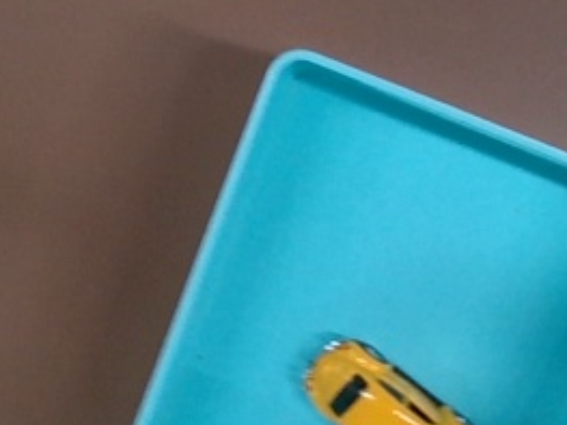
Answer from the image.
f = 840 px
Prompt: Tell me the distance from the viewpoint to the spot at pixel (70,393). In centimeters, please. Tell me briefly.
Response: It's about 49.3 cm away.

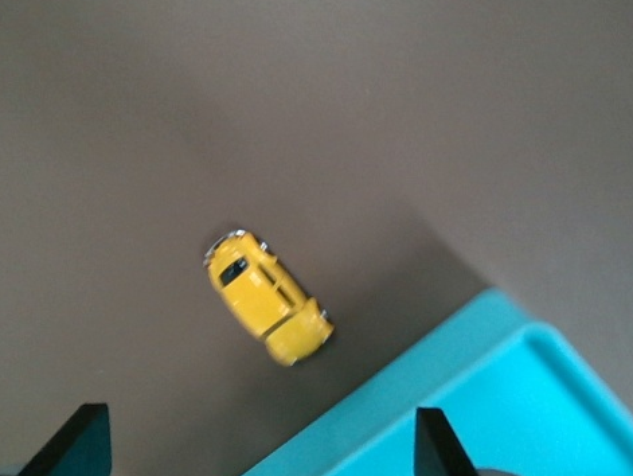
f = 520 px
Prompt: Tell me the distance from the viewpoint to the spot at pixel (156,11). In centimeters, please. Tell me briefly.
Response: It's about 35.9 cm away.

